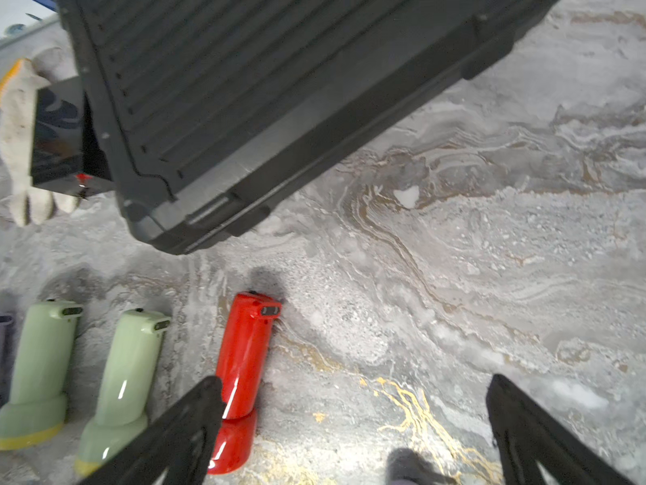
To line up with the red flashlight seen at x=243, y=370, the gripper must shift left.
Along the gripper's pointing direction, the red flashlight seen at x=243, y=370 lies ahead of the fingertips by 8.4 cm.
